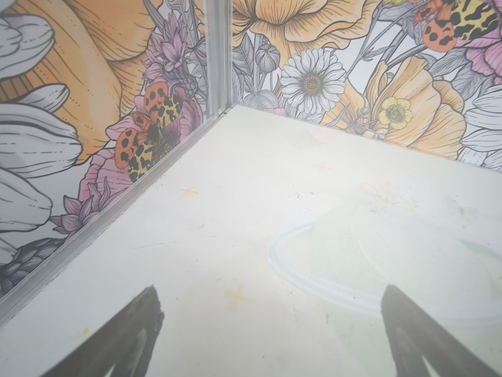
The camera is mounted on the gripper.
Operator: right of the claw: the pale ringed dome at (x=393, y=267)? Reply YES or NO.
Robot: YES.
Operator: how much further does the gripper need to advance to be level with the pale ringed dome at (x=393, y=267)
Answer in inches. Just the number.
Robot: 4.2
